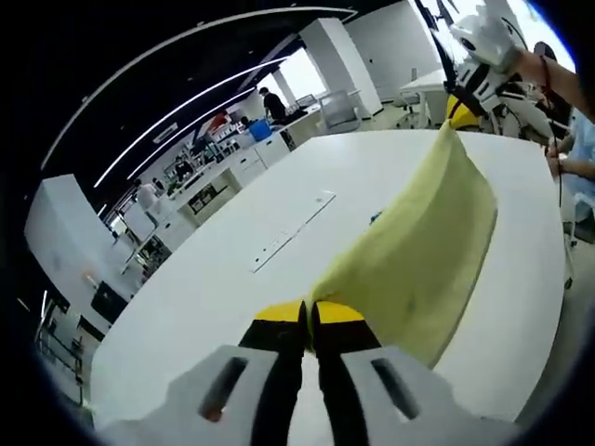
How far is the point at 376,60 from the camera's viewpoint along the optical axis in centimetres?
344.3

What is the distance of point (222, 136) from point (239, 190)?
3805 millimetres

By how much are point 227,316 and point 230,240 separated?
0.30 meters

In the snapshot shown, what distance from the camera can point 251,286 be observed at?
1.316 feet

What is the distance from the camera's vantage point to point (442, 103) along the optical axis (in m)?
1.78

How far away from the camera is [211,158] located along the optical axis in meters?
5.12

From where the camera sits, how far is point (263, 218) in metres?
0.62

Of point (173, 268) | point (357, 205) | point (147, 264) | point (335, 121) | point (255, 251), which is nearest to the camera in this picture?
point (357, 205)

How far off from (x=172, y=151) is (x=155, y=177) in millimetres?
1001

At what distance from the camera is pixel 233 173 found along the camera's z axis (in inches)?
85.55

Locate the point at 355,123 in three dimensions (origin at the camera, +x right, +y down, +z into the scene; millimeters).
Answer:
(682, -1308, 2412)

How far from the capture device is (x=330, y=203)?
506 millimetres

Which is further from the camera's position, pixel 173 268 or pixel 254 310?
pixel 173 268

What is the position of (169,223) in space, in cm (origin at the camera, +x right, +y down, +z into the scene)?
(-149.0, 5.5, 177.3)

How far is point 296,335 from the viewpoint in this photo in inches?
2.93

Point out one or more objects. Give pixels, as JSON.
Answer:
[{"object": "yellow cloth", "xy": [423, 251]}]

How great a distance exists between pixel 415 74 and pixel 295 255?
3.26m

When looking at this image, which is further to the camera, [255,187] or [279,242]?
[255,187]
